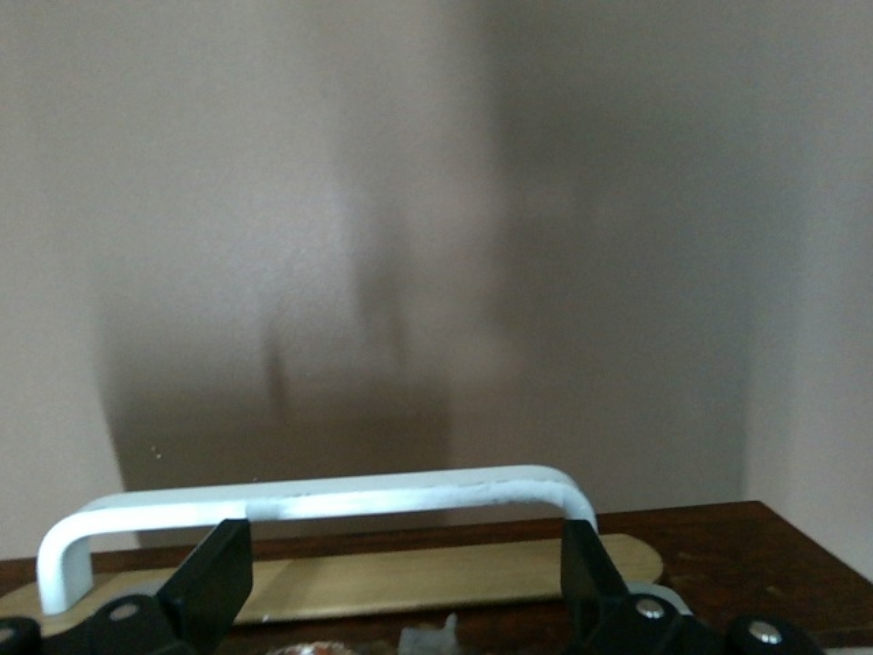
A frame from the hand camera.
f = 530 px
1. how should the end effector move to reach the handle, relative to itself
A) left by 10.4 centimeters, then down by 1.2 centimeters, then back by 0.5 centimeters B) right by 10.4 centimeters, then down by 1.2 centimeters, then back by 0.5 centimeters
A
